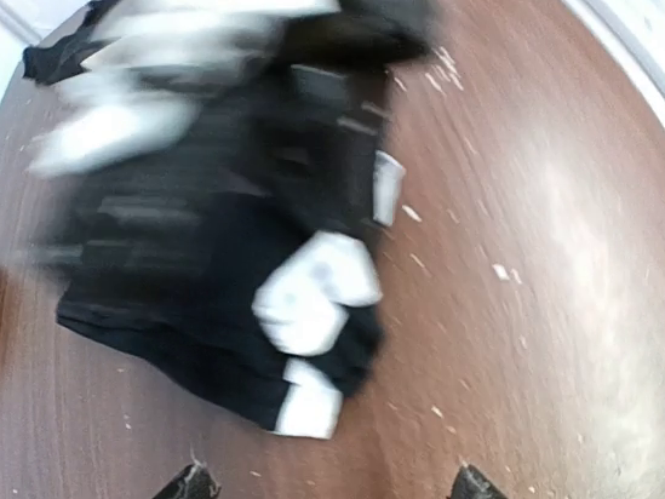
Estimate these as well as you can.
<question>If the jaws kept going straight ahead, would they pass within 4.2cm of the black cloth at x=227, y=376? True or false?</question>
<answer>false</answer>
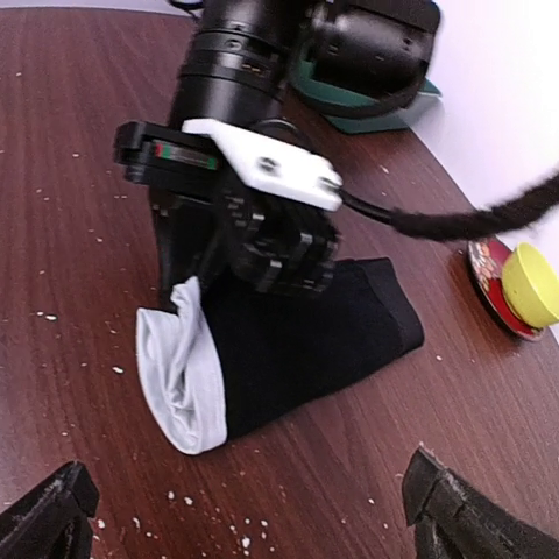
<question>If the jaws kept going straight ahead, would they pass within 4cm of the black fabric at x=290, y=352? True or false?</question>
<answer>false</answer>
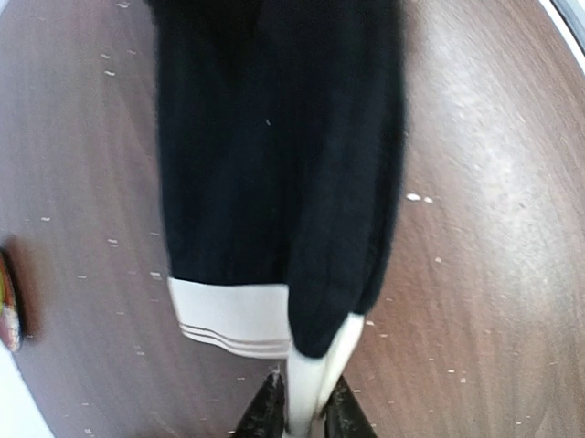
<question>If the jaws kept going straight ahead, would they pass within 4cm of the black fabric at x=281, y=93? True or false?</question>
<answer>false</answer>
